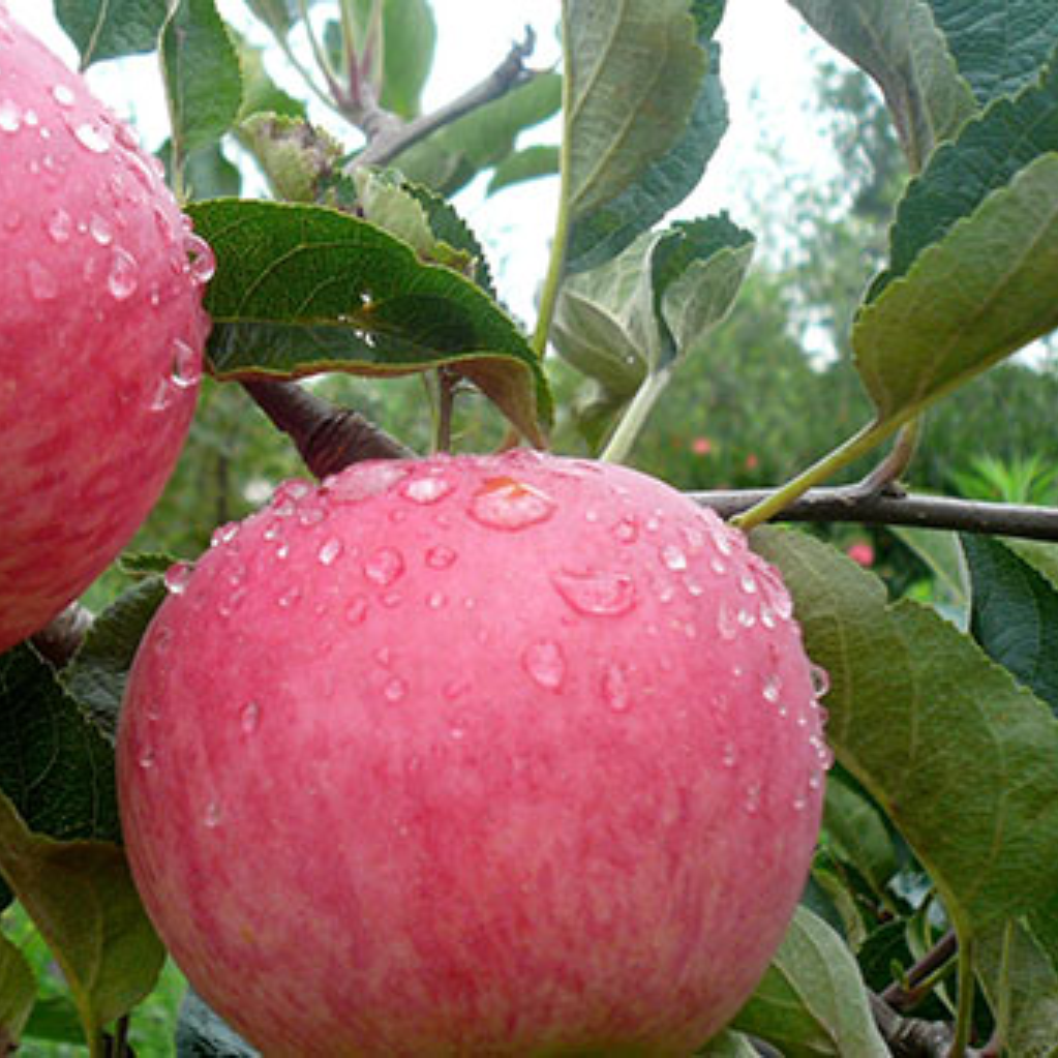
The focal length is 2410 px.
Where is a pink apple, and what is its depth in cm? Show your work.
Location: (473, 764)
Edges: (119, 777), (826, 752)
Size in the image = sqrt((826 - 119)**2 + (777 - 752)**2) = 707 px
True size ~ 7.7 cm
Distance = focal length * true size / size in the image = 2410 * 7.7 / 707 = 26.2 cm
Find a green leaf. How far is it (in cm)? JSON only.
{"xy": [26, 814], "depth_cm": 30.3}
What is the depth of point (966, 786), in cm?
30.5
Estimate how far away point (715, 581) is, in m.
0.274
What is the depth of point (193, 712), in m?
0.271
